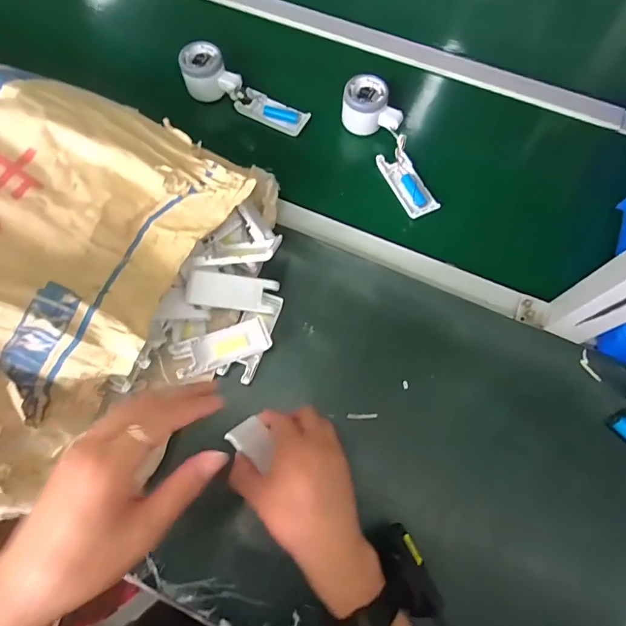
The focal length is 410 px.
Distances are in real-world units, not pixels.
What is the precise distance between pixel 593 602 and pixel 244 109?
0.71 metres

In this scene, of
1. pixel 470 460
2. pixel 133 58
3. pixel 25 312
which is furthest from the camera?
pixel 133 58

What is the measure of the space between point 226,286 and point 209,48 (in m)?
0.36

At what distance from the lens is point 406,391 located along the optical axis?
45.7 cm

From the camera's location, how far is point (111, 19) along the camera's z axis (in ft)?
4.26

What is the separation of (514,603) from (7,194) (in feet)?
1.93

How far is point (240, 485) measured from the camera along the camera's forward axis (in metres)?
0.37

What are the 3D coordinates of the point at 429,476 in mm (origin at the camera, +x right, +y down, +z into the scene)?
(121, 170, 432)

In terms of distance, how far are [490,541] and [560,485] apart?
0.10 m

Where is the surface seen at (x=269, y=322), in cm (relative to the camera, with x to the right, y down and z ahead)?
(-5.0, 1.2, 48.0)

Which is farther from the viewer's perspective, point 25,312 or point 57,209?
point 57,209

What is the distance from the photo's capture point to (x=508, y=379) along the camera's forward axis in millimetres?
469

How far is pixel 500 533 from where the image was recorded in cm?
42.4

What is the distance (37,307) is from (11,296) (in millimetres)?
21

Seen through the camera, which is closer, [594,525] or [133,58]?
[594,525]

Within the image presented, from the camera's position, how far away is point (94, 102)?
15.48 inches

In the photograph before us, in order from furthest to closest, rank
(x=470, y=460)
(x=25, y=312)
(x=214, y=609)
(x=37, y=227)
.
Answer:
(x=470, y=460) > (x=214, y=609) > (x=37, y=227) > (x=25, y=312)

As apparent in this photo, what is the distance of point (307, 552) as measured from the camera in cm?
32.3

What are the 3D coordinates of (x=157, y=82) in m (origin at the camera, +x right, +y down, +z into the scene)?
(-0.537, -0.794, 1.431)

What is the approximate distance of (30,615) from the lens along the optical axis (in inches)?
9.13

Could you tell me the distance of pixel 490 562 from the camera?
412 mm

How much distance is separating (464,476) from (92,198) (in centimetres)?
45.9
